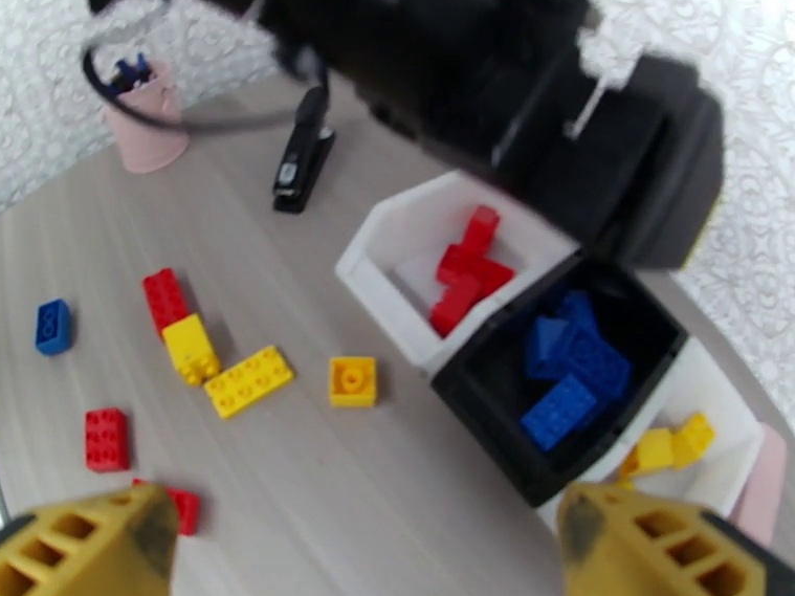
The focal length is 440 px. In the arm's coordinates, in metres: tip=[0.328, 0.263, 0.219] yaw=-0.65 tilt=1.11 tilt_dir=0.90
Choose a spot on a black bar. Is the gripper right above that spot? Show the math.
Black bar: at (301, 160)
Where the gripper would land: (365, 556)
Error right in the picture ≈ -0.066 m
Error up in the picture ≈ 0.347 m
Picture right, in the arm's axes = (cos(yaw), sin(yaw)) = (cos(-0.65), sin(-0.65)) = (0.796, -0.605)
Picture up, in the arm's axes = (-sin(yaw), cos(yaw)) = (0.605, 0.796)
Move = error right × picture right + error up × picture up = -0.066 × (0.796, -0.605) + 0.347 × (0.605, 0.796) = (0.157, 0.316) m
Goal = tip + move = (0.328, 0.263) + (0.157, 0.316) = (0.485, 0.579) m
Distance to move = √(0.157² + 0.316²) = 0.353 m
Lined up (within 0.02 m)? 0.353 ≥ 0.02, so no
